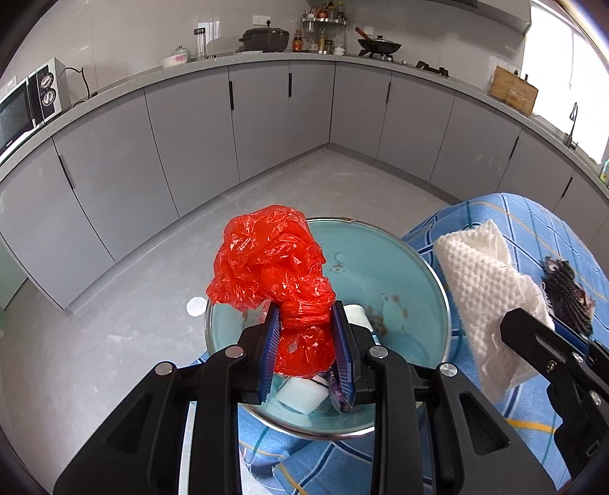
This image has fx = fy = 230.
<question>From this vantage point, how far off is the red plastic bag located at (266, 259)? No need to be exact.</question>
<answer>~11 centimeters</answer>
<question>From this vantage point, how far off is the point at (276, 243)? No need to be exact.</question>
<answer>~11 centimeters</answer>
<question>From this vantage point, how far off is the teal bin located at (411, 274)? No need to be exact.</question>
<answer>~24 centimeters</answer>
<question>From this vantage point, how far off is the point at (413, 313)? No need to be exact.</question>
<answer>~24 centimeters</answer>
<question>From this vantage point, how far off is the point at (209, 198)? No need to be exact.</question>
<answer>~114 centimeters</answer>
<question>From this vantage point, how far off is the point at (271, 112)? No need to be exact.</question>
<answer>~112 centimeters</answer>
